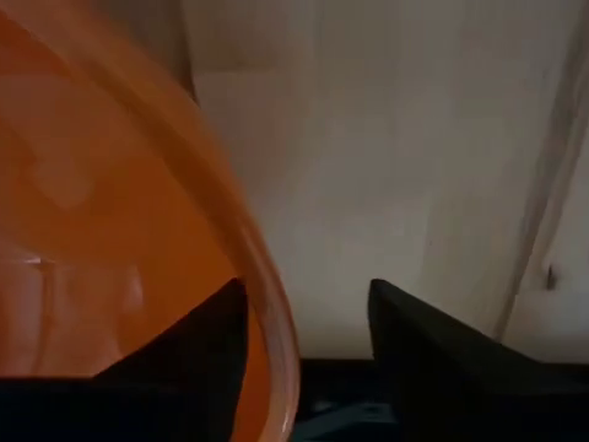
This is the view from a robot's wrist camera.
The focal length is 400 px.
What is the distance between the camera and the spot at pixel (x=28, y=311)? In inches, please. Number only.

6.6

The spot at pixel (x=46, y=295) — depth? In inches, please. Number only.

6.5

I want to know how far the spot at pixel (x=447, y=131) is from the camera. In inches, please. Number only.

5.7

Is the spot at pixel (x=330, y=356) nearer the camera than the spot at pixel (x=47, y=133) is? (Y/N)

N

